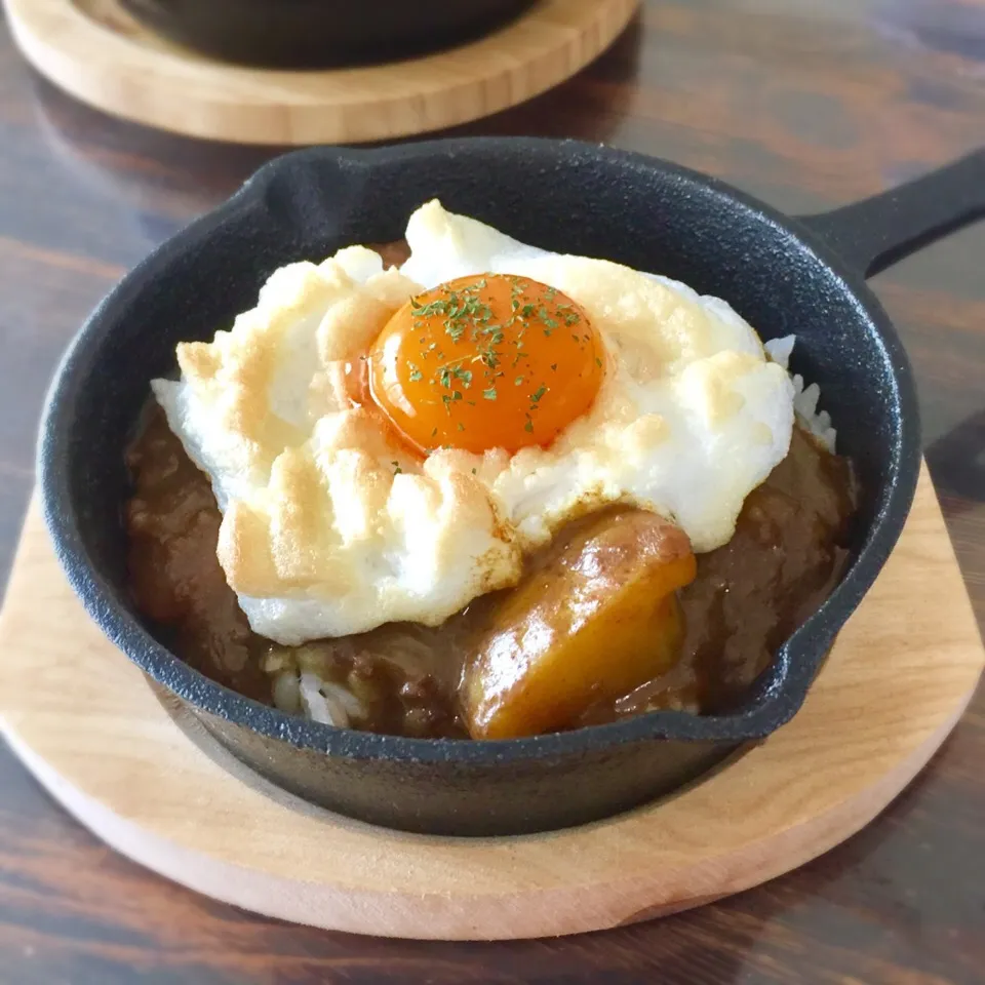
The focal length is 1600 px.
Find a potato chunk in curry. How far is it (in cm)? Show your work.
Position in the image: (579, 627)
Opposite edges: (470, 730), (681, 530)
Apparent size = sqrt((681 - 470)**2 + (730 - 530)**2) = 291 px
Real size ~ 4.9 cm
Depth = focal length * real size / apparent size = 1600 * 4.9 / 291 = 26.9 cm
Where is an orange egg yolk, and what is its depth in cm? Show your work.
Position in the image: (486, 364)
Opposite edges: (369, 379), (601, 350)
Apparent size = sqrt((601 - 369)**2 + (379 - 350)**2) = 234 px
Real size ~ 4.3 cm
Depth = focal length * real size / apparent size = 1600 * 4.3 / 234 = 29.4 cm
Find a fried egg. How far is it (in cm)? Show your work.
Position in the image: (461, 422)
Opposite edges: (199, 463), (784, 370)
Apparent size = sqrt((784 - 199)**2 + (463 - 370)**2) = 592 px
Real size ~ 10.8 cm
Depth = focal length * real size / apparent size = 1600 * 10.8 / 592 = 29.2 cm
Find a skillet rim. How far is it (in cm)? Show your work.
Position in the image: (469, 753)
Opposite edges: (38, 470), (906, 513)
Apparent size = sqrt((906 - 38)**2 + (513 - 470)**2) = 869 px
Real size ~ 14.7 cm
Depth = focal length * real size / apparent size = 1600 * 14.7 / 869 = 27.1 cm
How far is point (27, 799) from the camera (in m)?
0.310
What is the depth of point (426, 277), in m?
0.323
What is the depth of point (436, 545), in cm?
27.6
